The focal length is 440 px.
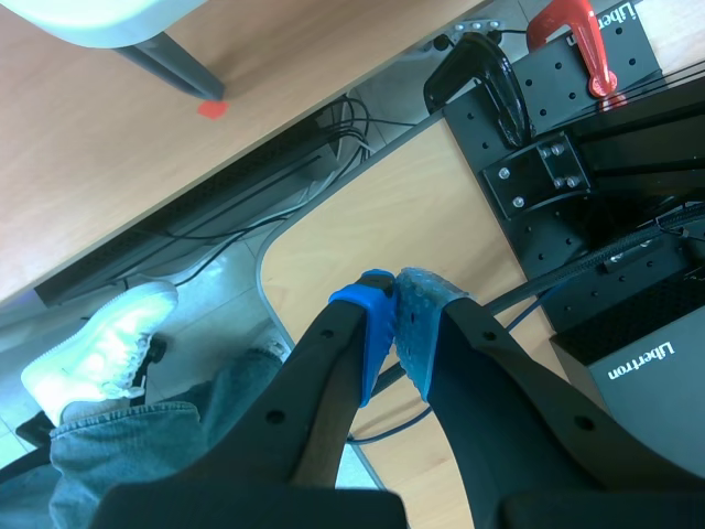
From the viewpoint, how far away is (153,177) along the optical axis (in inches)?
16.98

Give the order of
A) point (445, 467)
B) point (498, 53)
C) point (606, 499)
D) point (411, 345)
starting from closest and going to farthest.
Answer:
1. point (606, 499)
2. point (411, 345)
3. point (498, 53)
4. point (445, 467)

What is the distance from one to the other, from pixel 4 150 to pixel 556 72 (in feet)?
1.759

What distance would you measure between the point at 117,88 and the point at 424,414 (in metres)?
0.445

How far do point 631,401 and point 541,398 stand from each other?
0.384m

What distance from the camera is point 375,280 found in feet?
0.398

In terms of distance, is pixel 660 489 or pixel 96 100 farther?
pixel 96 100

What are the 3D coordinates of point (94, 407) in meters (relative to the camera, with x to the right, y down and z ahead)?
(-0.415, 0.212, 0.678)

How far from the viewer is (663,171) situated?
288 mm

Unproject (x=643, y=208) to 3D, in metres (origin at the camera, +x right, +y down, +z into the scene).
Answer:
(0.252, -0.057, 0.377)

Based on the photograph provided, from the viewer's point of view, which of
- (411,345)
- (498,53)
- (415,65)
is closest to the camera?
(411,345)

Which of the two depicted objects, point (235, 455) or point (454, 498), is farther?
point (454, 498)

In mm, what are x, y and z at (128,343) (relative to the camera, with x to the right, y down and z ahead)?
(-367, 113, 692)

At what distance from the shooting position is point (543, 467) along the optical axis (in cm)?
6.7

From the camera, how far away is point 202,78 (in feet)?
1.120

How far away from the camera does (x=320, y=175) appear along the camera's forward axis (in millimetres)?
1004

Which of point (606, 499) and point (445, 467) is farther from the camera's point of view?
point (445, 467)

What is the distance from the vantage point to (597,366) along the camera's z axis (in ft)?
1.223

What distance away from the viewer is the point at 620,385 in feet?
1.230

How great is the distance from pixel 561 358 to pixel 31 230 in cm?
55.5

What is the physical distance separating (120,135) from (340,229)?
0.237m

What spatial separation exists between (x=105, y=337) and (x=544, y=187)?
2.186 ft

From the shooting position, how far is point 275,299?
0.433 m
